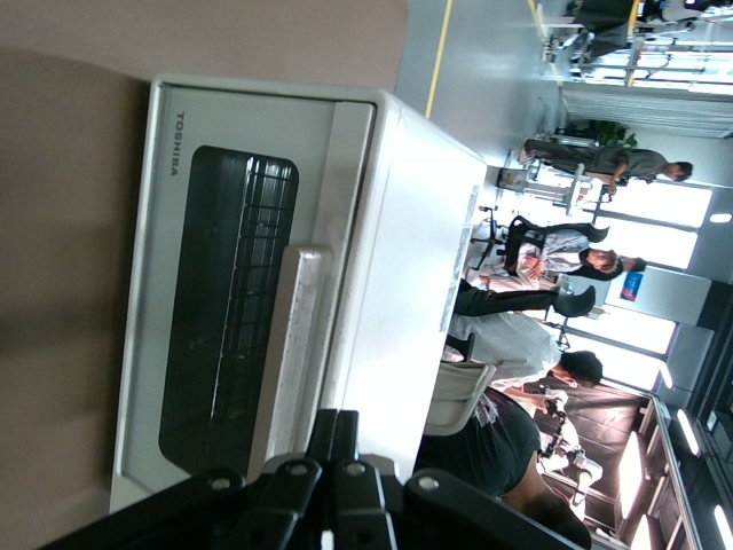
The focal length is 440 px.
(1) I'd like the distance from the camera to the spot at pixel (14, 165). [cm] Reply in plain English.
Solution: From where the picture was taken, the spot at pixel (14, 165) is about 25.9 cm away.
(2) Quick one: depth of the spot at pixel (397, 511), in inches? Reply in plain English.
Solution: The distance from the camera to the spot at pixel (397, 511) is 3.9 in.
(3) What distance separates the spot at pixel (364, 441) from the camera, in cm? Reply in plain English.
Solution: In camera coordinates, the spot at pixel (364, 441) has a depth of 30.2 cm.
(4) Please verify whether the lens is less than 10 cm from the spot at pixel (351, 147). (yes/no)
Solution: No
